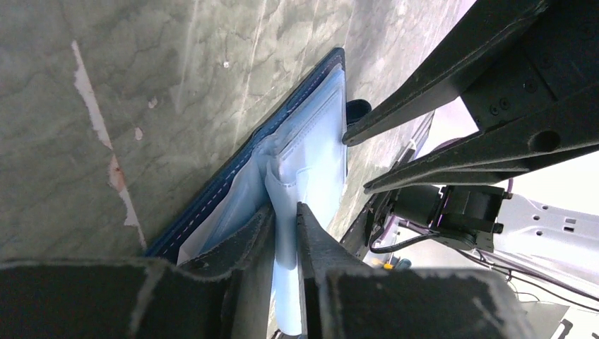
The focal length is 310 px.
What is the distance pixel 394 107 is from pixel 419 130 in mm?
454

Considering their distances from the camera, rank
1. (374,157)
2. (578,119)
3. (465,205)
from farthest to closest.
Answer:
1. (465,205)
2. (374,157)
3. (578,119)

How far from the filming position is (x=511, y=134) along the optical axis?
0.119 meters

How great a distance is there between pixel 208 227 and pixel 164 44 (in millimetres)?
63

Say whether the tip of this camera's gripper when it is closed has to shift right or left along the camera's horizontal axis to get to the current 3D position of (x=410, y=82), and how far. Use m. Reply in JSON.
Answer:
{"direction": "right", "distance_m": 0.059}

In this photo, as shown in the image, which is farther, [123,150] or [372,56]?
[372,56]

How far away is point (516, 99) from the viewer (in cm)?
14.7

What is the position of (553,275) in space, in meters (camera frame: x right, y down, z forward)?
(0.565, 0.232, 0.669)

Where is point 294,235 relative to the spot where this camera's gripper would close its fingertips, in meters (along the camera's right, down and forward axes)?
(0.004, 0.012, -0.008)

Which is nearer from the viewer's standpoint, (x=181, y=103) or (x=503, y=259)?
(x=181, y=103)

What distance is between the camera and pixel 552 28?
4.79 inches

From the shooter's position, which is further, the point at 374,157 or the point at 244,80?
the point at 374,157

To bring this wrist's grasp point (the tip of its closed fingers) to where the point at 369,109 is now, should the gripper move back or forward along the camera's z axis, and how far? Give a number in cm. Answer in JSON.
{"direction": "forward", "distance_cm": 5.9}

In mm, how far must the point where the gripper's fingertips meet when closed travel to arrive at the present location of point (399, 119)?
76

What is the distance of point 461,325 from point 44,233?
0.083 metres

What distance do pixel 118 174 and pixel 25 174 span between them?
0.065ft

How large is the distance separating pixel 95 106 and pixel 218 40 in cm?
4.1

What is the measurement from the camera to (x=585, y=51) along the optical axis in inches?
4.51

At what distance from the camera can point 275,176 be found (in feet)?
0.428

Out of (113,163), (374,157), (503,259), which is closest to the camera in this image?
(113,163)

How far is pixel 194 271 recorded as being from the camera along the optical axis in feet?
0.224

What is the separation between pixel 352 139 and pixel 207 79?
9.4 cm

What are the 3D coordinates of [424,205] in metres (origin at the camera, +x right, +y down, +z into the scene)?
(0.176, 0.048, 0.425)

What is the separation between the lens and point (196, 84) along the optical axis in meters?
0.091

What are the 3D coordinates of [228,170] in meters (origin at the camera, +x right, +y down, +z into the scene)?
(-0.027, 0.000, 0.116)

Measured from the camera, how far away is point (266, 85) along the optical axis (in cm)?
12.2

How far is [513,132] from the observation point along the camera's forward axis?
11.9 cm
